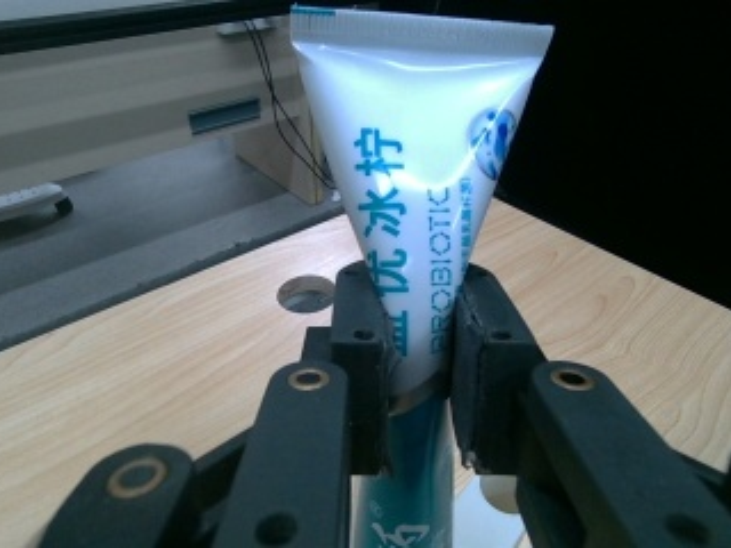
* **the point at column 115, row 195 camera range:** 71 in.
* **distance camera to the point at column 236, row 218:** 66 in.
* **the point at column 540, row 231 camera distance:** 19 in.
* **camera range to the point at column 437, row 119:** 3 in.
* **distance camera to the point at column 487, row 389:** 3 in.
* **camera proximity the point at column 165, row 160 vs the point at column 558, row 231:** The point at column 558, row 231.
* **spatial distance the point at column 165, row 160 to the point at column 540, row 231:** 74 in.
